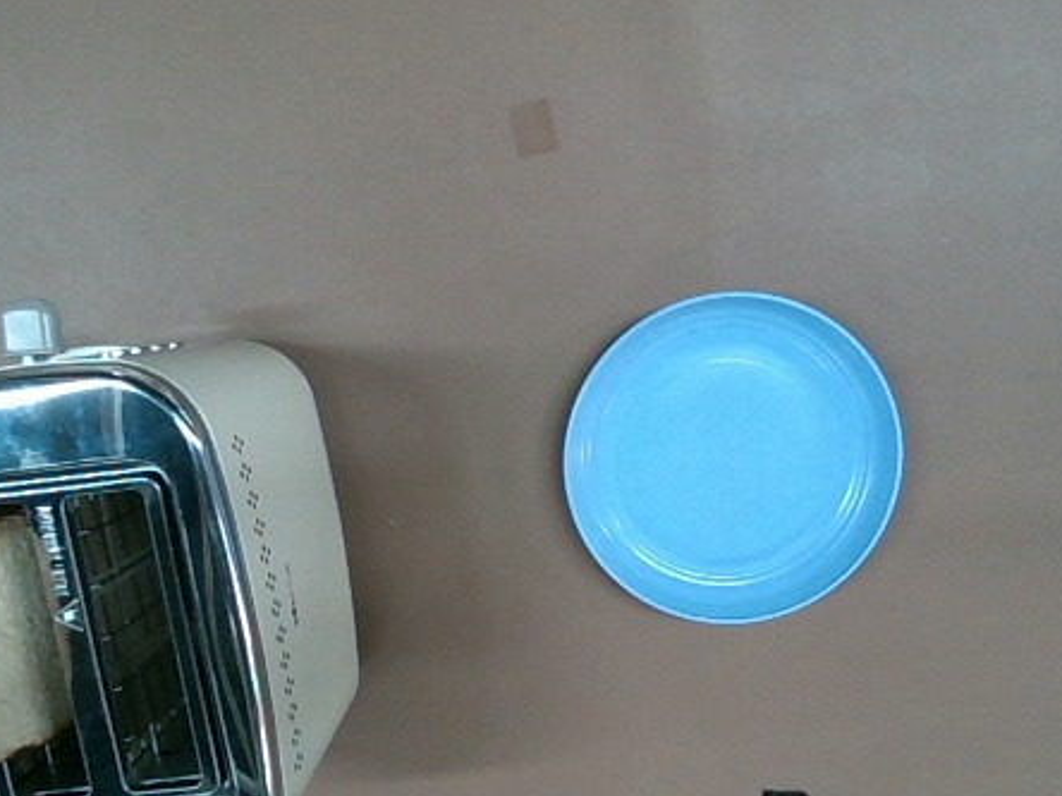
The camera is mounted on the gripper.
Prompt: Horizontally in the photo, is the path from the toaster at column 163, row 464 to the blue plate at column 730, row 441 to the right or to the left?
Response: Right.

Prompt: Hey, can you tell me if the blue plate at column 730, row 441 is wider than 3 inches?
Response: Yes.

